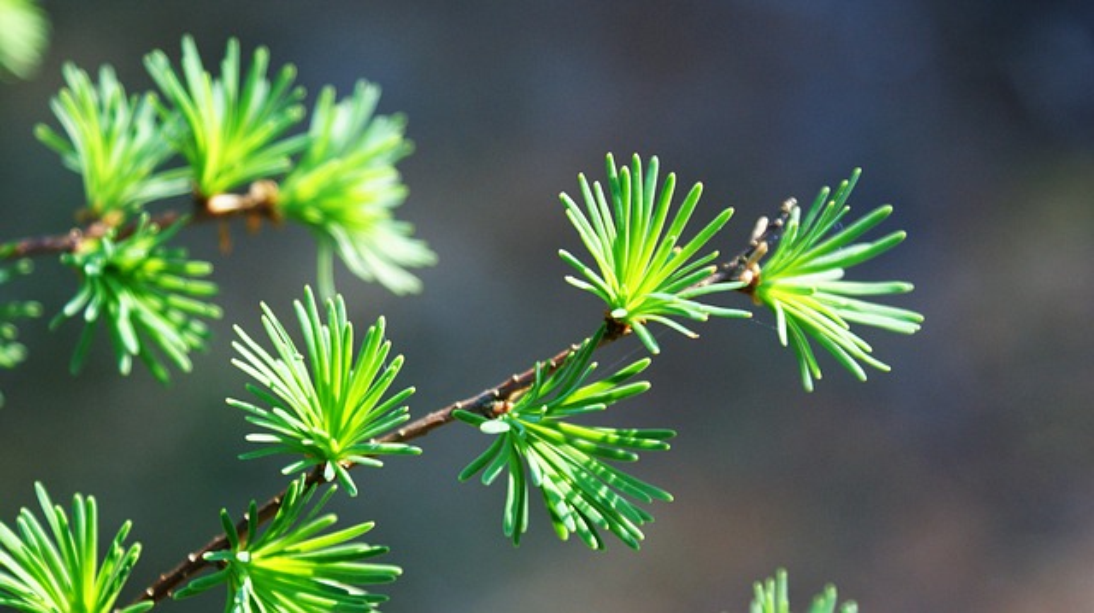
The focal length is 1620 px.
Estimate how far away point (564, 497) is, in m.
0.223
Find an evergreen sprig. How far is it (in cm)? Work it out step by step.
Location: (570, 453)
Edge pixels: (535, 369), (633, 547)
Span in pixels = √((633 - 535)² + (547 - 369)²) = 203 px
Real span ≈ 2.8 cm
Distance = focal length · real span / span in pixels = 1620 · 2.8 / 203 = 22.3 cm
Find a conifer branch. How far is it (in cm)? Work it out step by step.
Location: (431, 422)
Edge pixels: (134, 601), (775, 238)
Span in pixels = √((775 - 134)² + (601 - 238)²) = 737 px
Real span ≈ 10.4 cm
Distance = focal length · real span / span in pixels = 1620 · 10.4 / 737 = 22.9 cm
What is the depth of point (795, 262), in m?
0.235
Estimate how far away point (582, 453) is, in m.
0.229
